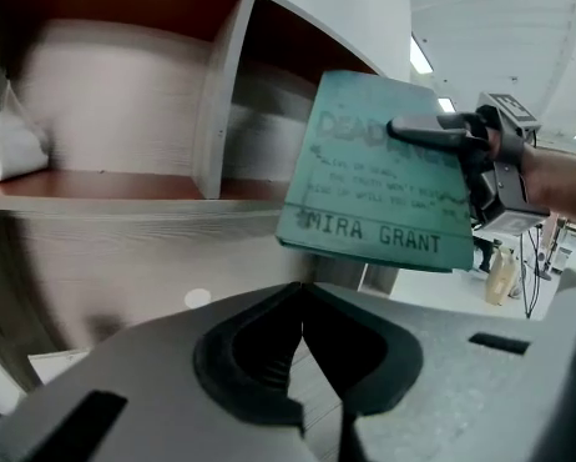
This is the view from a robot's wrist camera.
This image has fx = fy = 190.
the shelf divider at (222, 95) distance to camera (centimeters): 12.5
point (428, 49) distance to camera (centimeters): 133.6
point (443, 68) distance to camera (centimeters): 159.0
